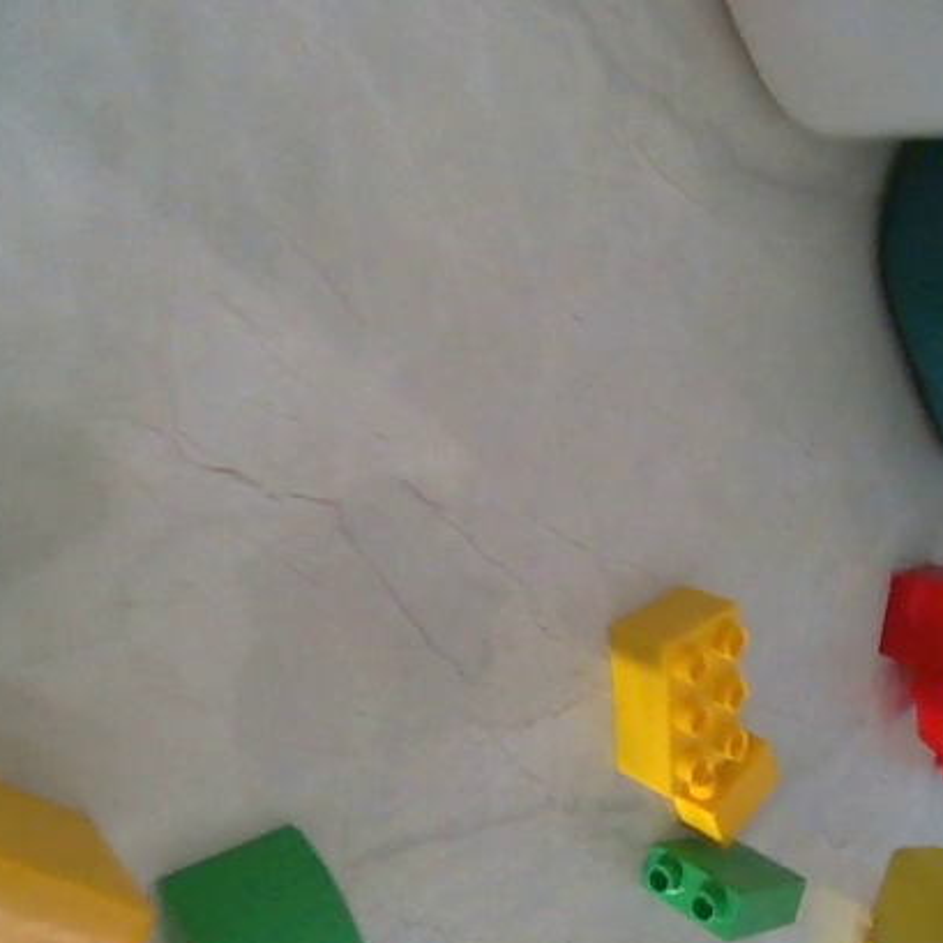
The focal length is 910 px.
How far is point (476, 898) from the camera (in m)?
0.24
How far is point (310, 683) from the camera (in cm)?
19.0
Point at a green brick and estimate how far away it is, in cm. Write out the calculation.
Location: (732, 888)
Endpoints: (653, 846), (790, 922)
Size in pixels = sqrt((790 - 653)^2 + (922 - 846)^2) = 157 px
Actual size: about 4.8 cm
Distance from the camera = focal length * actual size / size in pixels = 910 * 4.8 / 157 = 27.8 cm
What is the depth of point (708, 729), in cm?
24.8
